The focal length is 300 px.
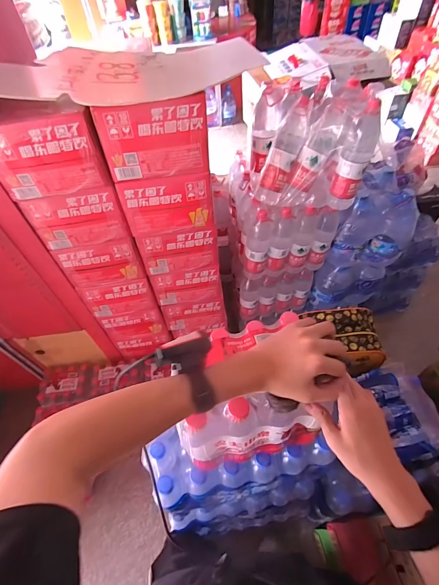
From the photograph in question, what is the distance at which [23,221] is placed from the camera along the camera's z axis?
86.0 cm

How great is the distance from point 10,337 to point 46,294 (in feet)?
1.092

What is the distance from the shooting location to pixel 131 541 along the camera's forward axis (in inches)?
47.28

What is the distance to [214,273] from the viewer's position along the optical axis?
114.2 cm

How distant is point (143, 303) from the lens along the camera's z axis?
1.201 meters

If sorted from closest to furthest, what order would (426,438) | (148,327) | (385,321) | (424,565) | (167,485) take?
(424,565)
(167,485)
(426,438)
(148,327)
(385,321)

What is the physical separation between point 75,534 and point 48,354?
52.60 inches

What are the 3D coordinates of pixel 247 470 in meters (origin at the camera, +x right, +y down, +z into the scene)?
(0.055, 0.345, 0.579)

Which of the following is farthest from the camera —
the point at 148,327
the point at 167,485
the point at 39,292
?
the point at 148,327

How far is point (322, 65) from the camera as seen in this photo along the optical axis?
39.89 inches

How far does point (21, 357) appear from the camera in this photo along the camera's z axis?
4.456ft

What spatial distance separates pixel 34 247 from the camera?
93.0 cm

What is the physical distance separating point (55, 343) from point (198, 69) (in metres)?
1.238

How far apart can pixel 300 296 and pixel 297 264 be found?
0.805 feet

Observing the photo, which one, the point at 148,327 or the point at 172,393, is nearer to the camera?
the point at 172,393

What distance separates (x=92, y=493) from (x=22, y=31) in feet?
5.755

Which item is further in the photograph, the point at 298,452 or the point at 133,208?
the point at 133,208

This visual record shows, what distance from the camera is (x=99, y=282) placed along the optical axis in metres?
1.079

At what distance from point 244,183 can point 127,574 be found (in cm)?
157.8

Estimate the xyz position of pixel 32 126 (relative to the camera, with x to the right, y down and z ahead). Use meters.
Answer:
(-0.428, -0.382, 0.684)

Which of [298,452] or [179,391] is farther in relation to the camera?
[298,452]

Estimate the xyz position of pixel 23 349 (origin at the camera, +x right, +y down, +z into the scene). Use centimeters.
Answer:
(-86.7, 25.3, 132.0)

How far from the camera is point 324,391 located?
1.285 ft
